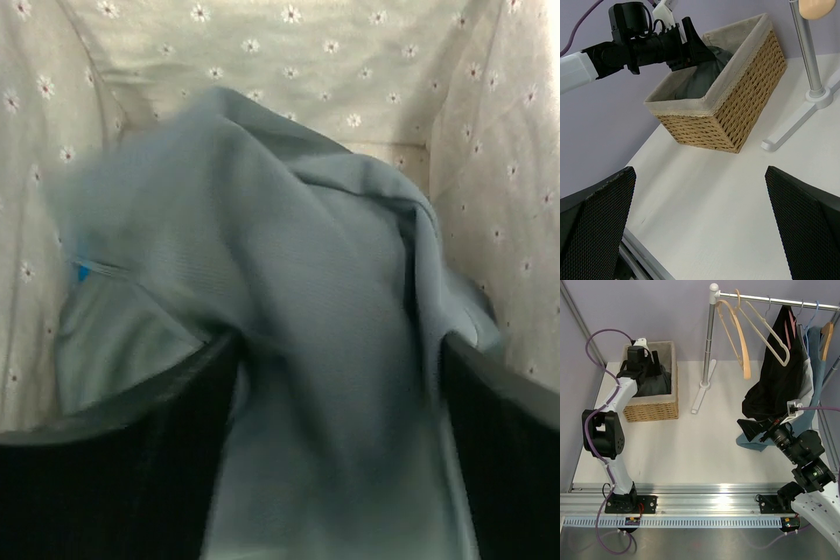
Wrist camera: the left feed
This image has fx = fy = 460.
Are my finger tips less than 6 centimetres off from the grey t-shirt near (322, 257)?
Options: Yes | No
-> Yes
